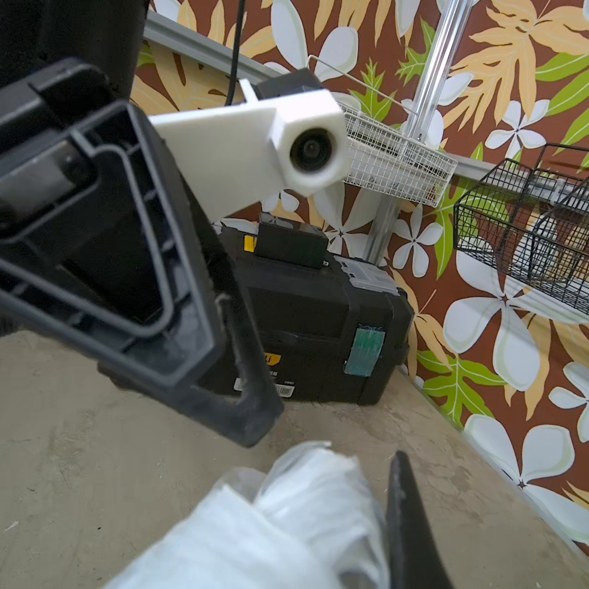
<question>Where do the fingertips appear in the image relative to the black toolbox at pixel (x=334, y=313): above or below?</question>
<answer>The fingertips appear below the black toolbox at pixel (x=334, y=313) in the image.</answer>
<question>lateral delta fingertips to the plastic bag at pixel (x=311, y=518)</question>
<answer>I'd say 0.6 cm to the left.</answer>
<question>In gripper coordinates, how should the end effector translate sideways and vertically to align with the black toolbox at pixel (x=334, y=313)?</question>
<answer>Move the gripper 0.7 cm to the left and 13.8 cm down.</answer>
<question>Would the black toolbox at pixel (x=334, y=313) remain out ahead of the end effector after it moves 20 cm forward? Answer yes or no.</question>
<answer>yes</answer>
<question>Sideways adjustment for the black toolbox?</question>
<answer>Close to 0.7 cm to the left.</answer>
